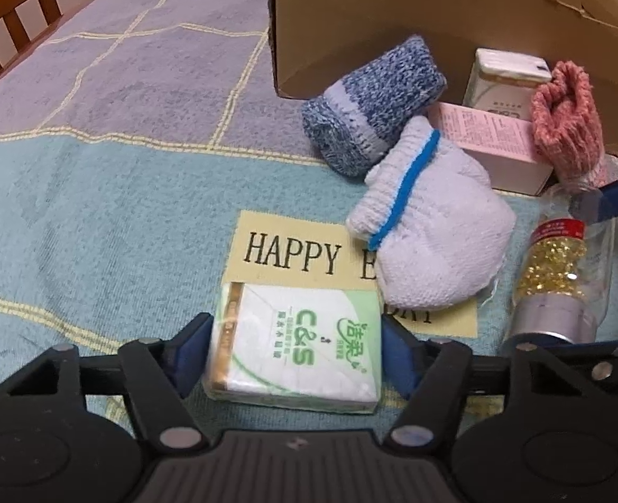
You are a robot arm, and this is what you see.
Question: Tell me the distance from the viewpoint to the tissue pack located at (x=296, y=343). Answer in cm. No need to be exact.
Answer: 14 cm

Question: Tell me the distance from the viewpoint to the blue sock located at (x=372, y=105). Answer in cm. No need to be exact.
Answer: 17 cm

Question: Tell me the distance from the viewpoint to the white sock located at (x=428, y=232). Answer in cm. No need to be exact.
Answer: 15 cm

